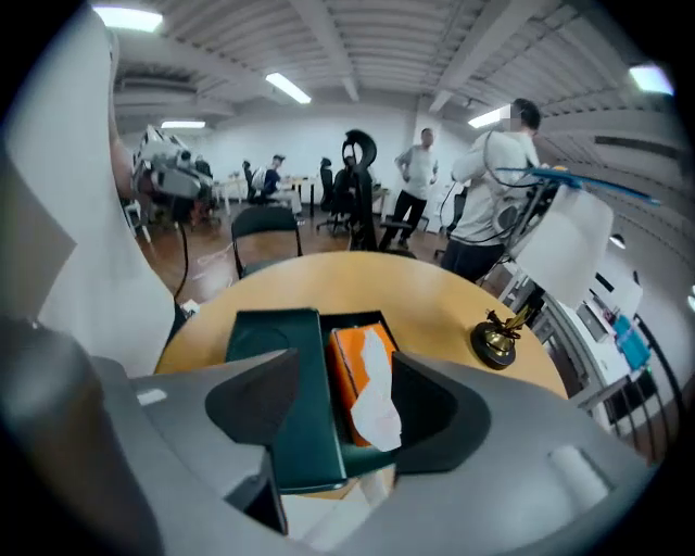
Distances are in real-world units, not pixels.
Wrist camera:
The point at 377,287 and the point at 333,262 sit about 18.2cm from each other.
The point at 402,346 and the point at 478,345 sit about 19.1cm from each other.
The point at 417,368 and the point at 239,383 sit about 7.0cm from each other.
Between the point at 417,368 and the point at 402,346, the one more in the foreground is the point at 417,368.
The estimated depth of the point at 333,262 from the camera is 56.8cm.
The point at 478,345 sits 30.7cm from the camera.
